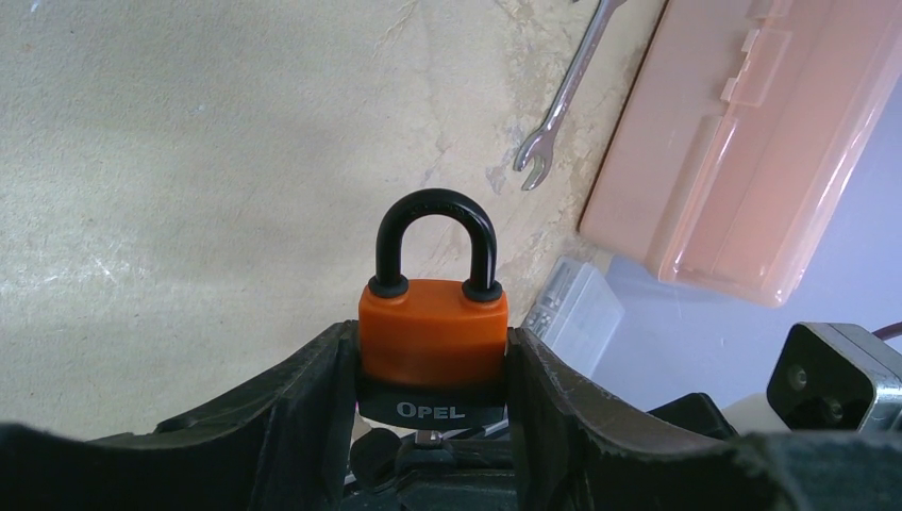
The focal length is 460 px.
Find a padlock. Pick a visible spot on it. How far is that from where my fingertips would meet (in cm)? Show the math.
Where the fingertips would meet: pixel (433, 334), depth: about 14.8 cm
Padlock: pixel (433, 322), depth: about 12.3 cm
Forward = object depth - fingertip depth = 12.3 - 14.8 = -2.5 cm
Right of the fingertips: about 0.1 cm
Down from the fingertips: about -0.8 cm
Straight-line distance = sqrt(forward^2 + right^2 + down^2) = sqrt((-2.5)^2 + 0.1^2 + (-0.8)^2) = 2.6 cm
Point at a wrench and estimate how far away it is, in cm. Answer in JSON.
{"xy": [536, 149], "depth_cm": 39.6}
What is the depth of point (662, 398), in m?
0.660
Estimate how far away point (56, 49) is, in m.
0.154
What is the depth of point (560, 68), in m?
0.387
